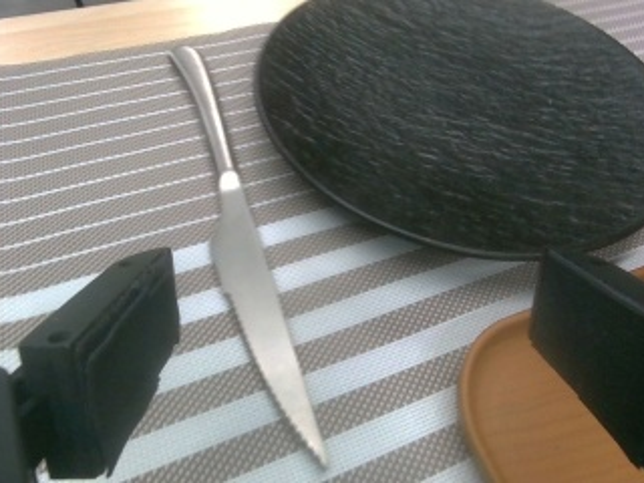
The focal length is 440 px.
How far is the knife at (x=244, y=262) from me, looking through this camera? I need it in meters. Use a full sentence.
The knife at (x=244, y=262) lies at roughly 0.176 m from the camera.
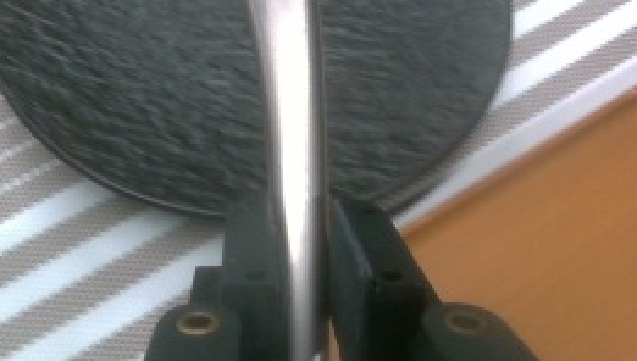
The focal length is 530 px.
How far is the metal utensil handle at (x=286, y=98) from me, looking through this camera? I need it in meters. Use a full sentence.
The metal utensil handle at (x=286, y=98) lies at roughly 0.097 m from the camera.
